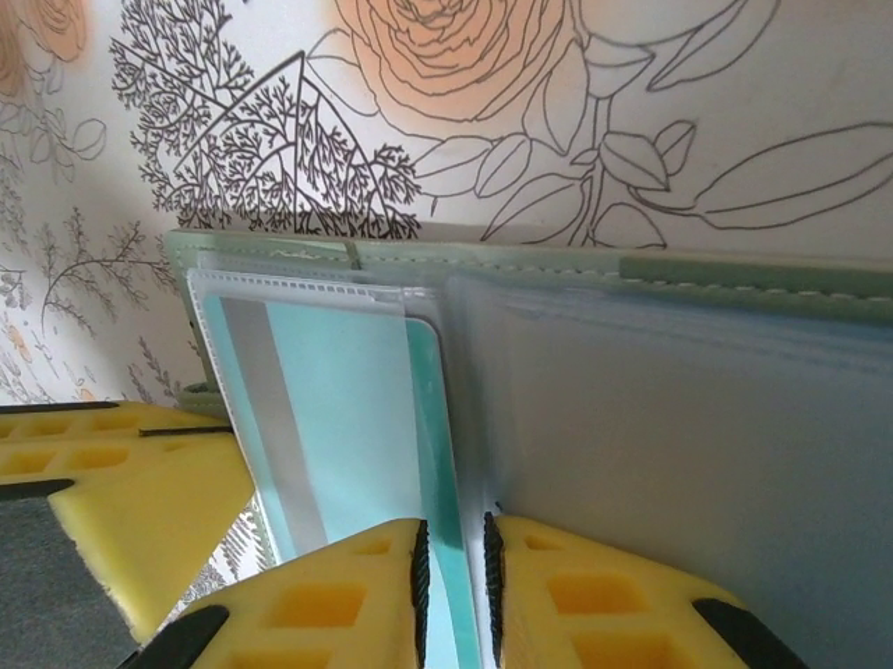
Say whether the card holder at (695,425) is less than 3 centimetres from the pincer tips. (Y/N)
N
